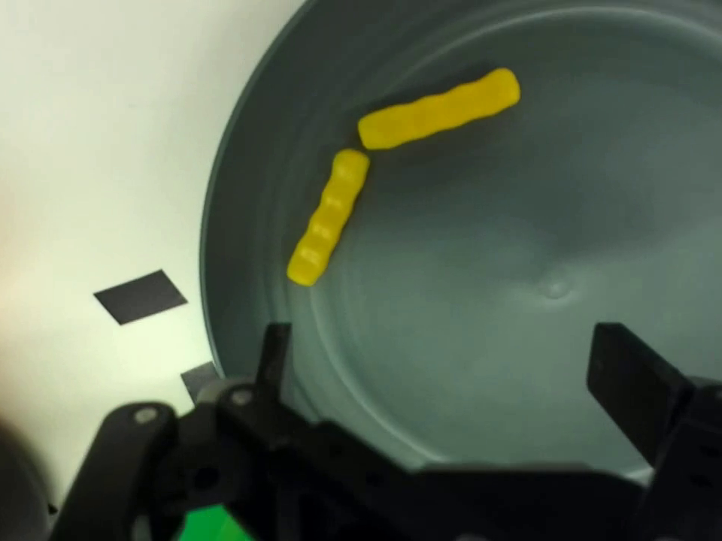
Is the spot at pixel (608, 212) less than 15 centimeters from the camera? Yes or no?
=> No.
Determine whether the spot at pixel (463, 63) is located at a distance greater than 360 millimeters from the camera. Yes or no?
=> No.
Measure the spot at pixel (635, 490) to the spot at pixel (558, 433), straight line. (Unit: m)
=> 0.149 meters.
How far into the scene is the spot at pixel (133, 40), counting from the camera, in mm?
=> 205 millimeters.
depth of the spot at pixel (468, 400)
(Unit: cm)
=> 23.3 centimeters.
